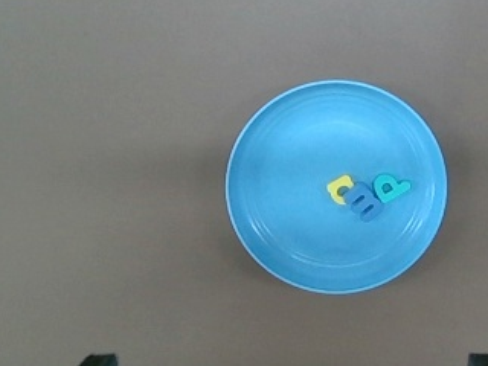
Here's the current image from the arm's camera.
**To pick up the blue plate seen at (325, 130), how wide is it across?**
approximately 19.7 cm

